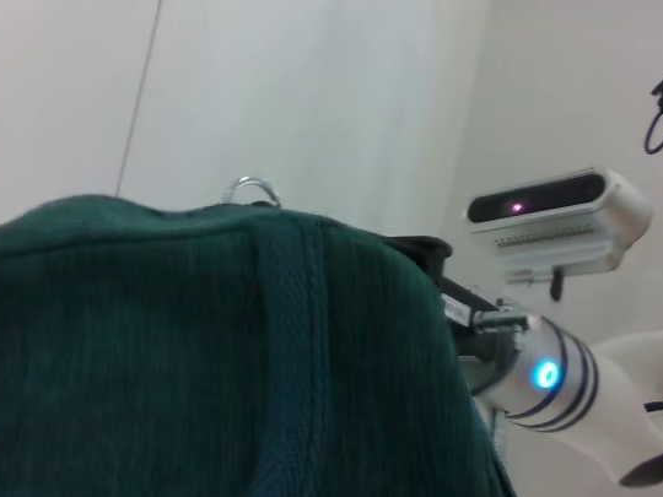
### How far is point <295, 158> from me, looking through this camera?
903 mm

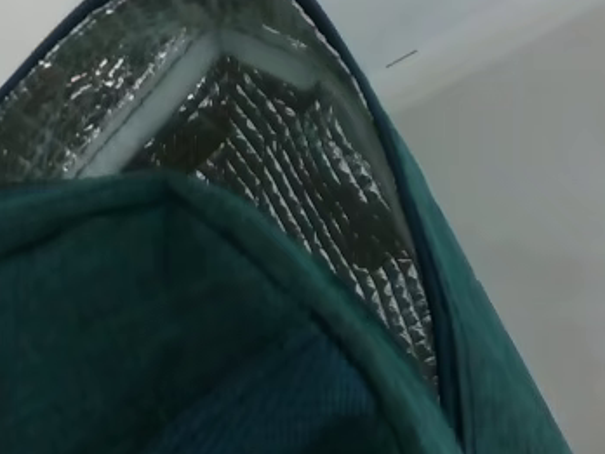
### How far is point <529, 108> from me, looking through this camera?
1495 mm

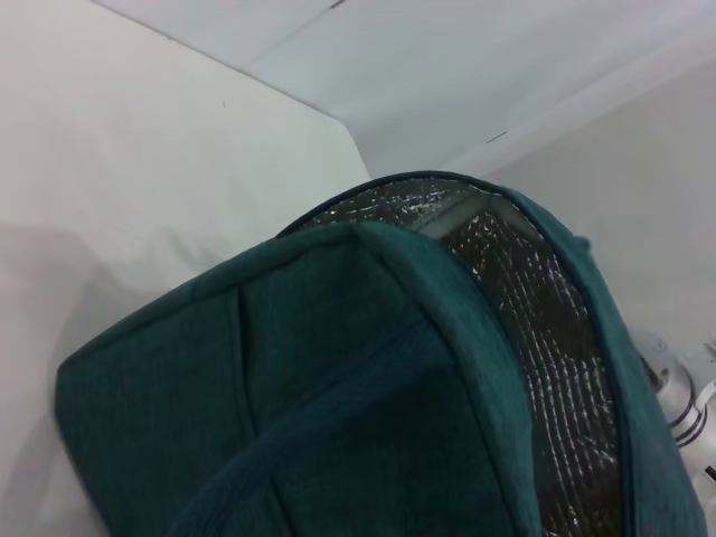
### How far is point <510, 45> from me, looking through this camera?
812 mm

